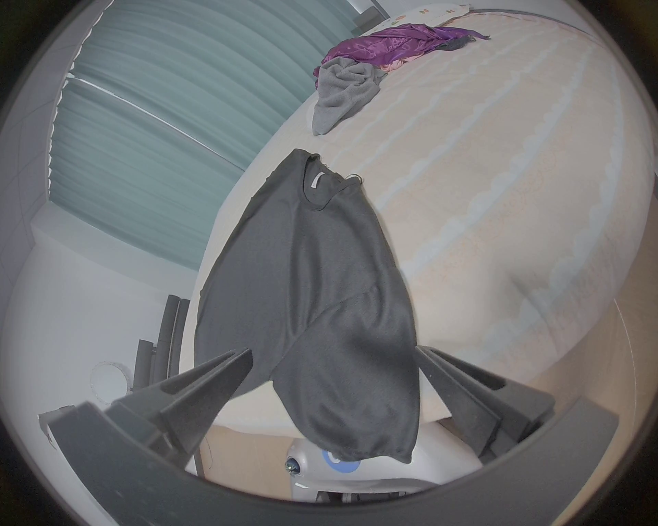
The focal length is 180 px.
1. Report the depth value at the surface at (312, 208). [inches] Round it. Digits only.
10
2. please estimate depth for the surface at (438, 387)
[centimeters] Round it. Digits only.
6
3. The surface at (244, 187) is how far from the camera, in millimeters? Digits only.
815
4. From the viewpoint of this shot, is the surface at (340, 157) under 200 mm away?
no
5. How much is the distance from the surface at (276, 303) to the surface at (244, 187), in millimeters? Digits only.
819
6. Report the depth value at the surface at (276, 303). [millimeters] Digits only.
228
